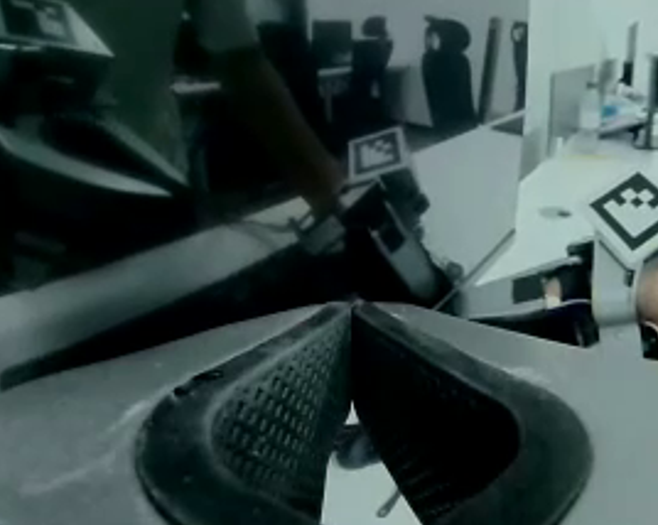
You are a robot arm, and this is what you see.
If you measured straight from point (293, 244) to point (543, 38) with a ruler, what would you get, in inches? Format: JSON
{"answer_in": 74.5}
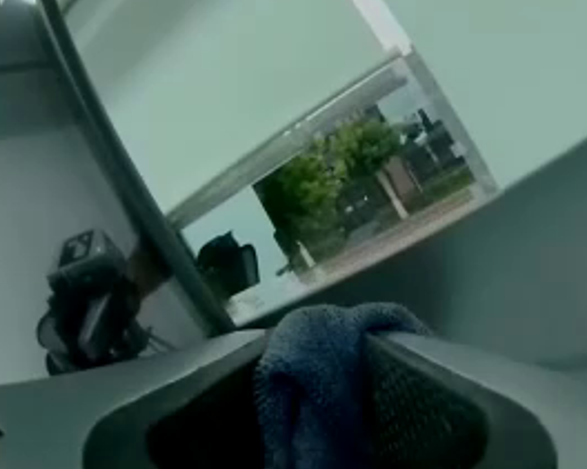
If you measured straight from point (172, 67) to point (192, 38) with a ruler, what would you get, in inches? Format: JSON
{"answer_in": 2.6}
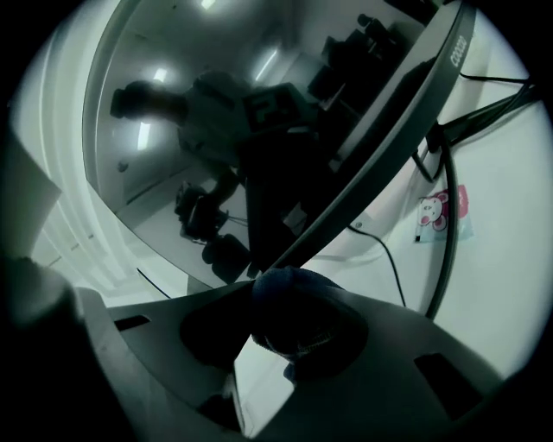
If you measured straight from point (170, 279) to point (184, 293) with a ruler, what would you get, in inches? Format: JSON
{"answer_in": 6.5}
